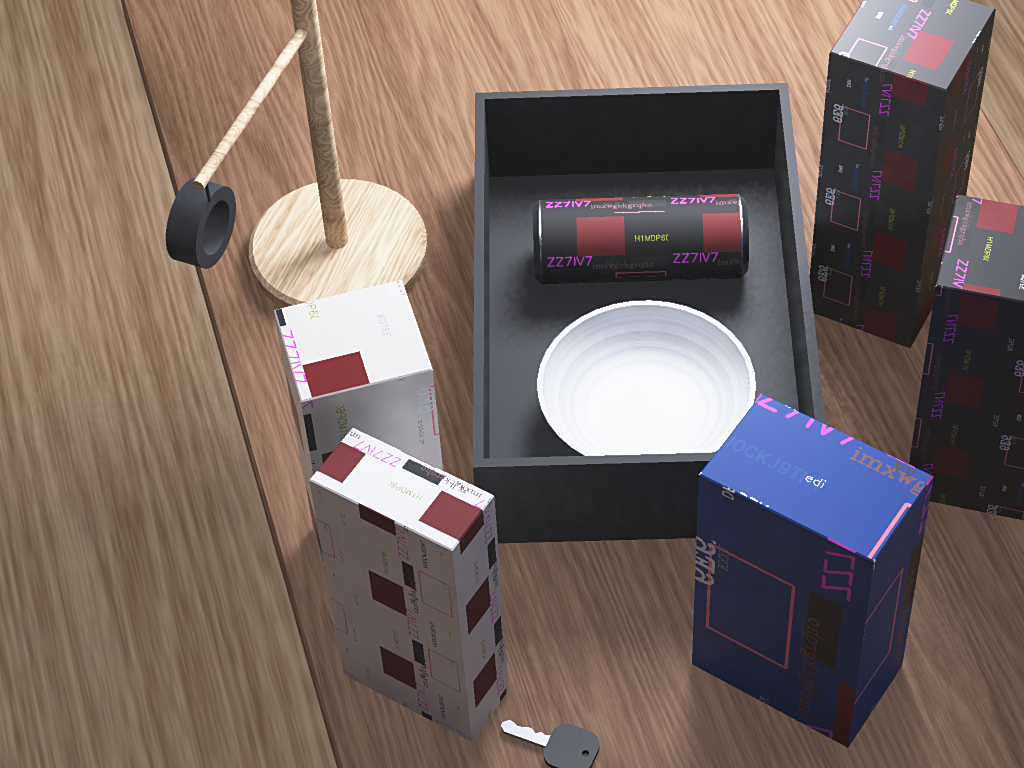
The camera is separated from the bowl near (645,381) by five feet.
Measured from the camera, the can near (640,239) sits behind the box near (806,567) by one foot.
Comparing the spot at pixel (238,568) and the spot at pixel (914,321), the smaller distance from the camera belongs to the spot at pixel (914,321).
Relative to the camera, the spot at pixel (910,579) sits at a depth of four feet.
